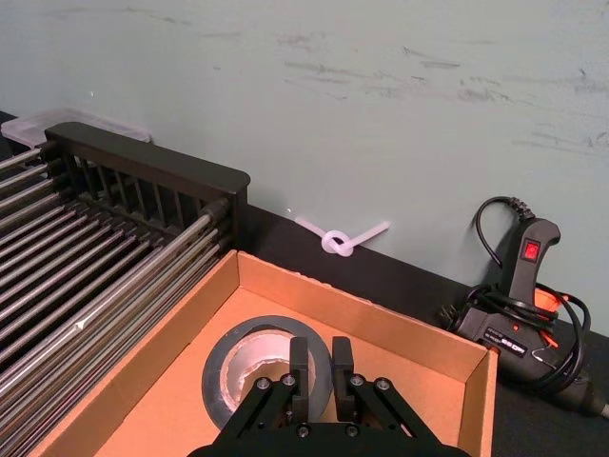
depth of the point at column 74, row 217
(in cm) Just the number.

38.1

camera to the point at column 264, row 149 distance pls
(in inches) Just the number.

14.7

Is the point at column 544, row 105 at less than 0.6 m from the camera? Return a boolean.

true

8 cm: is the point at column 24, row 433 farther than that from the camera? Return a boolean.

true

